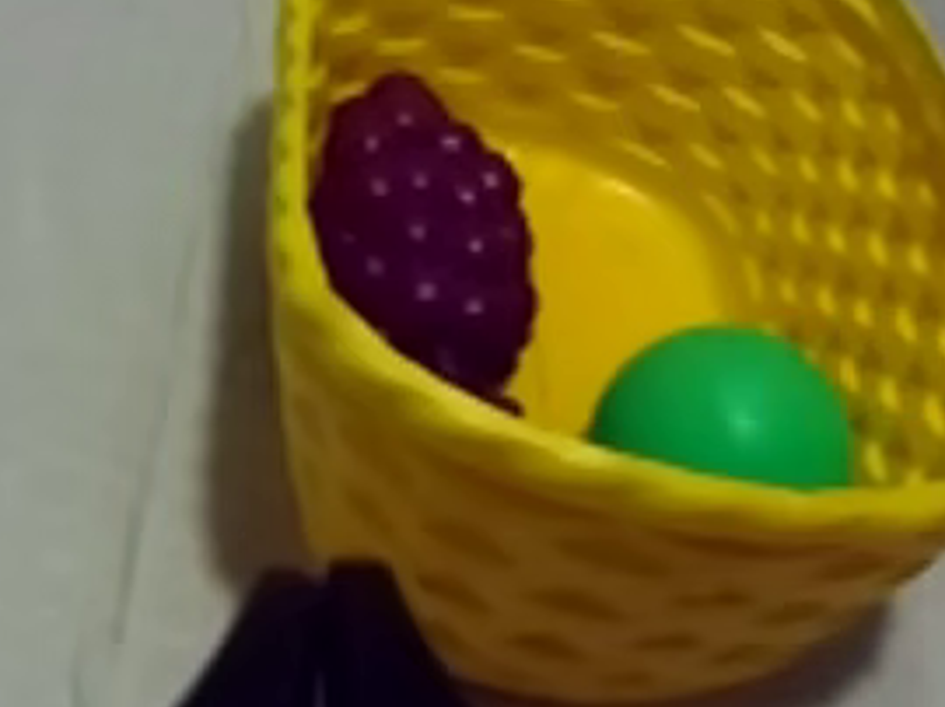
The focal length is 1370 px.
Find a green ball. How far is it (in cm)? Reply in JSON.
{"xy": [726, 407], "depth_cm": 30.3}
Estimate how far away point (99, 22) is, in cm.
42.9
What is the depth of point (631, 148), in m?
0.42
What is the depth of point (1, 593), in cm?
28.6
